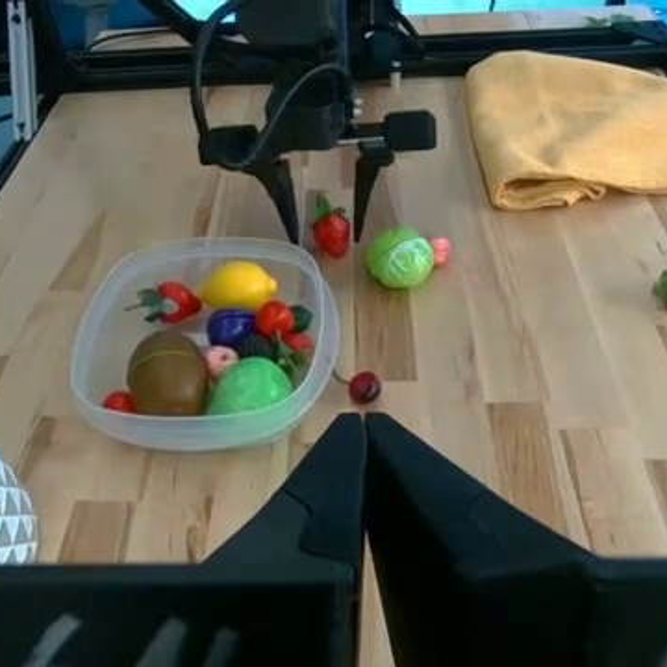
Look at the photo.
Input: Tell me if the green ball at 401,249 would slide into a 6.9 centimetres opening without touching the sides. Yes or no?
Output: Yes.
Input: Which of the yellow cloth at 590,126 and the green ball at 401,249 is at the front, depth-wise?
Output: Going with the green ball.
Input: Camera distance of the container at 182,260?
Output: It's about 502 millimetres away.
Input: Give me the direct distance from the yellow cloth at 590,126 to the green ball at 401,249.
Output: Best guess: 247 millimetres.
